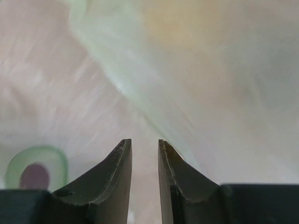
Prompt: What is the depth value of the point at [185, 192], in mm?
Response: Approx. 72 mm.

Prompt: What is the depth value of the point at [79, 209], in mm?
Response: Approx. 45 mm.

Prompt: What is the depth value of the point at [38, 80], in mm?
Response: Approx. 195 mm.

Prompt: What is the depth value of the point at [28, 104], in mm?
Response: Approx. 197 mm.

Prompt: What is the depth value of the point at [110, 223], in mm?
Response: Approx. 70 mm.

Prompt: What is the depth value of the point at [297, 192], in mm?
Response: Approx. 34 mm.

